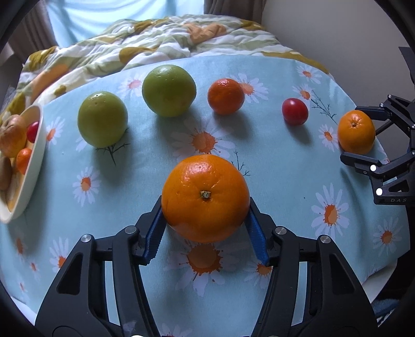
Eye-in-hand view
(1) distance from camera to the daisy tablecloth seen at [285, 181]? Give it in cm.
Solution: Somewhere near 13.7 centimetres.
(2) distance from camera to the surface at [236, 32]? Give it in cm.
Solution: Somewhere near 61.4 centimetres.
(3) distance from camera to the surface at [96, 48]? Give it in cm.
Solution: Somewhere near 51.4 centimetres.
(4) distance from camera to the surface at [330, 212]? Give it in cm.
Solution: Somewhere near 12.3 centimetres.
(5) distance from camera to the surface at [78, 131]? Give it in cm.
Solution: Somewhere near 15.3 centimetres.
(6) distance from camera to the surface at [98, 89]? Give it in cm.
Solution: Somewhere near 18.4 centimetres.
